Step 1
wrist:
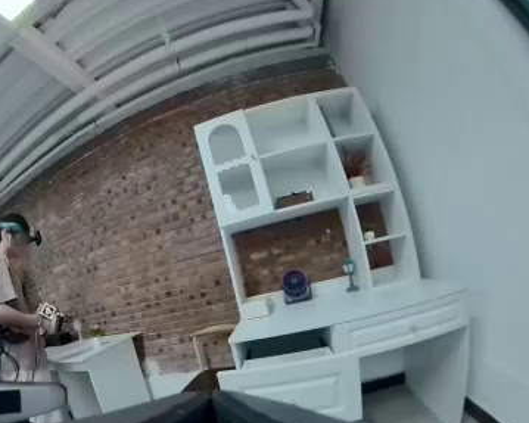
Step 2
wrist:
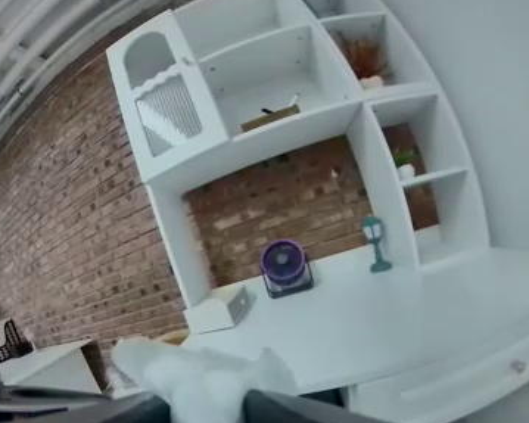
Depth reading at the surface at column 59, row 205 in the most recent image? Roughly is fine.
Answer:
Depth: 40 inches.
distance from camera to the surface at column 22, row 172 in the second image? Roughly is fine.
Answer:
Roughly 42 inches.
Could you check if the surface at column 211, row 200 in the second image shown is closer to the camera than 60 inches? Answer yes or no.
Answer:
yes
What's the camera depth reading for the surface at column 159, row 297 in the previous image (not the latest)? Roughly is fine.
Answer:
The camera is 55 inches from the surface at column 159, row 297 in the previous image (not the latest).
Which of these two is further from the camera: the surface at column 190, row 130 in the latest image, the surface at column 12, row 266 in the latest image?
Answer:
Farther: the surface at column 12, row 266 in the latest image
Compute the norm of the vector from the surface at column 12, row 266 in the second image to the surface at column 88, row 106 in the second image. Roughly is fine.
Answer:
Straight line: 51 inches.
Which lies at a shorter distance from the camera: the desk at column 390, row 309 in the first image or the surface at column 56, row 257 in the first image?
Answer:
The desk at column 390, row 309 in the first image is the nearer one.
